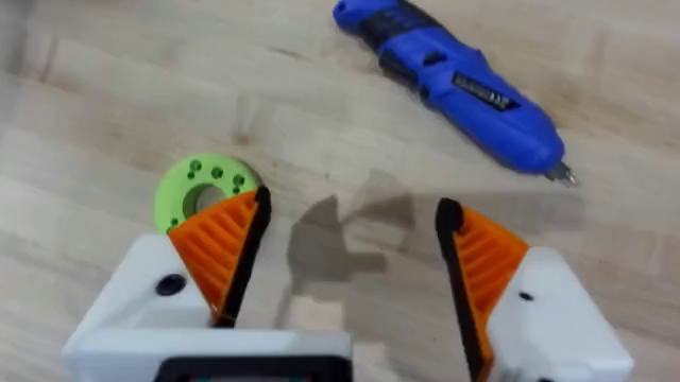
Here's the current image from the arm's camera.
Q: Looking at this photo, is the spot at column 83, row 66 or the spot at column 455, row 343 farther from where the picture was taken?
A: The spot at column 83, row 66.
Q: Which one is more in the foreground, the spot at column 351, row 87 or the blue screwdriver near column 457, row 86?
A: The blue screwdriver near column 457, row 86.
Q: Tell me how far into the scene the spot at column 575, row 48 sits, measured from the camera. I need it in inches.
A: 12.2 in.
Q: how far away is the spot at column 188, row 89 from the camera in this shot
I need it in inches.
A: 13.4 in.
Q: Checking: how far is the spot at column 370, row 257 from my camera right now? I need it in inches.
A: 12.3 in.
Q: Estimate the camera's range to the spot at column 149, row 123. I need it in inches.
A: 13.4 in.
